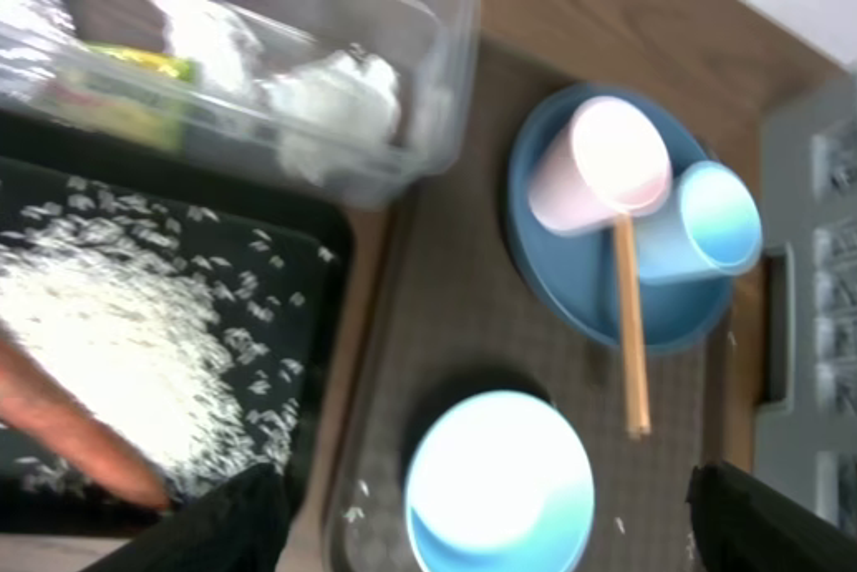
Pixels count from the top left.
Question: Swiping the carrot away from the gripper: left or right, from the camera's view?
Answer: Left

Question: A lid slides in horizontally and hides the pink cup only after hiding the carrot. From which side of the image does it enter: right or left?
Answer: Left

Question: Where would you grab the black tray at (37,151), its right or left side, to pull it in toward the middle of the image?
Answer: Right

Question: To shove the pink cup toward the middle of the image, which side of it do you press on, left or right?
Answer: Right

